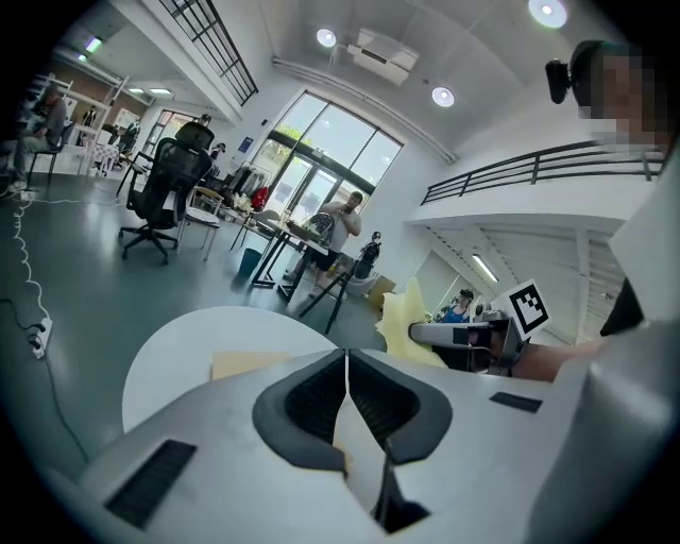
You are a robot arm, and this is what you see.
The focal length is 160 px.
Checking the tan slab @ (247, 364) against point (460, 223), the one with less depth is the tan slab @ (247, 364).
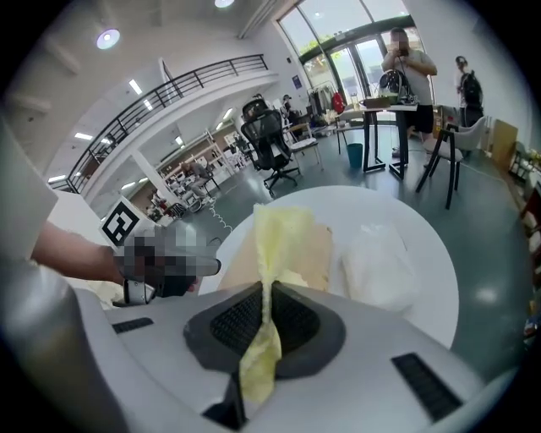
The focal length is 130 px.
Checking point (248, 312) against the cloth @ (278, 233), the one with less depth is point (248, 312).
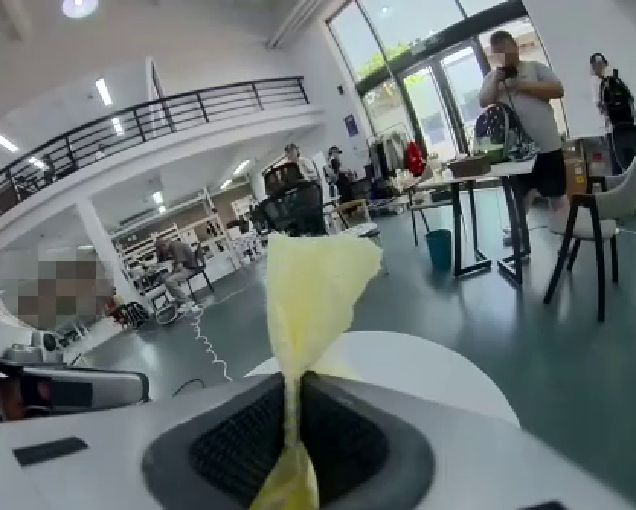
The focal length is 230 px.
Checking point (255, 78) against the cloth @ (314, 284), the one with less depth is the cloth @ (314, 284).
